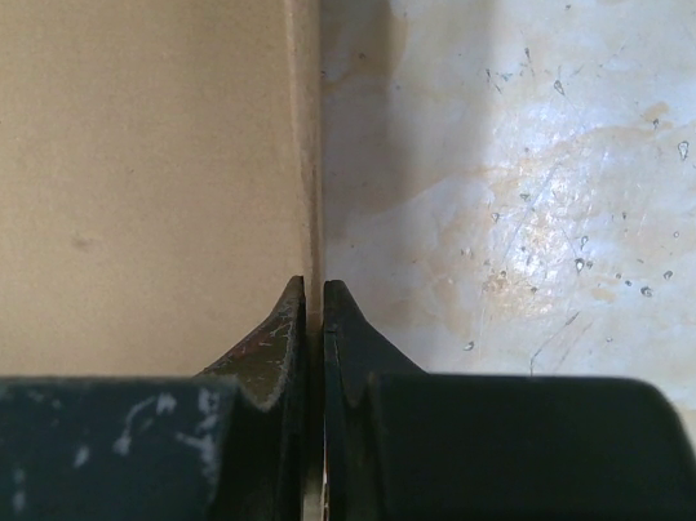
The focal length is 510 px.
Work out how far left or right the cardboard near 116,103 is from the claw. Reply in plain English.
The TCP must translate sideways to align with the cardboard near 116,103, by 6.2 cm to the left.

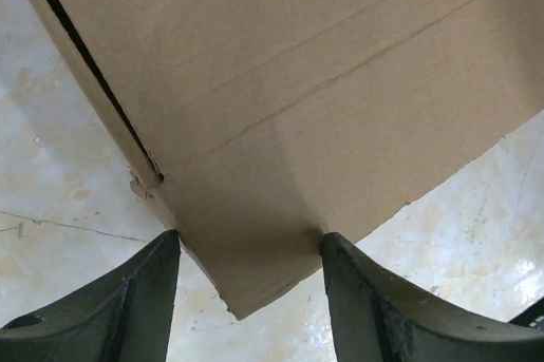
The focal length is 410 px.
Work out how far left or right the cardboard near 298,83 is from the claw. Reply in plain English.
The TCP must translate sideways to align with the cardboard near 298,83, by 1.3 cm to the right.

